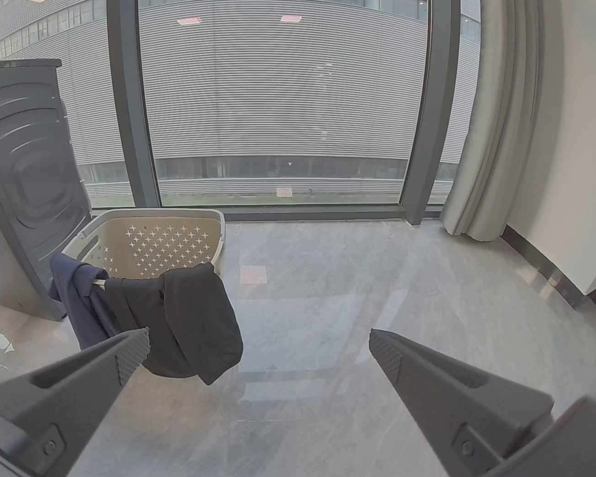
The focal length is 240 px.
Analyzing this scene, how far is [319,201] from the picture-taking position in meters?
1.35

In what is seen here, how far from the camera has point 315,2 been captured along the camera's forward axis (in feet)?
2.51

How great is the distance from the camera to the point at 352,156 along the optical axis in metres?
1.23

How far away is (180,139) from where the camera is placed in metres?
1.01

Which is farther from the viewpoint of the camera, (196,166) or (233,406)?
(196,166)

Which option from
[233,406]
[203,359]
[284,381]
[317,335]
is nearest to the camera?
[203,359]

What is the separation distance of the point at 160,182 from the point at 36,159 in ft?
2.31

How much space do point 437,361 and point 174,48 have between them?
125.9cm

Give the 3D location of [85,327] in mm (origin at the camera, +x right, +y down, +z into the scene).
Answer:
(-458, 217, 384)

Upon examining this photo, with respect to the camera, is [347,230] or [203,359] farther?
[347,230]

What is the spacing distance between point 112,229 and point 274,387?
0.63 metres

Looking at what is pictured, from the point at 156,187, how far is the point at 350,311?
3.631 ft

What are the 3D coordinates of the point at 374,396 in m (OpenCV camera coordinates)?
(0.216, 0.420, 0.575)

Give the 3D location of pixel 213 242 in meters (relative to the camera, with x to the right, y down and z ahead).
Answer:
(-0.234, 0.014, 0.636)

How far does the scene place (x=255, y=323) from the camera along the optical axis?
0.73 meters

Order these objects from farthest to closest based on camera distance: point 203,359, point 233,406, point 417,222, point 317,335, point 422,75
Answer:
point 417,222 → point 422,75 → point 317,335 → point 233,406 → point 203,359

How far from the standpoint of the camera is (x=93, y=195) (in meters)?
1.05

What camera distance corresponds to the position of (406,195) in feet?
4.52

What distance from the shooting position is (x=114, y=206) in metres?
1.11

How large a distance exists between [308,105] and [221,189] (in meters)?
0.62

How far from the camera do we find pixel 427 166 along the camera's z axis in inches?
45.97

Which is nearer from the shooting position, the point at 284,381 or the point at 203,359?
the point at 203,359

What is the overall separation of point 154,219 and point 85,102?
911 millimetres
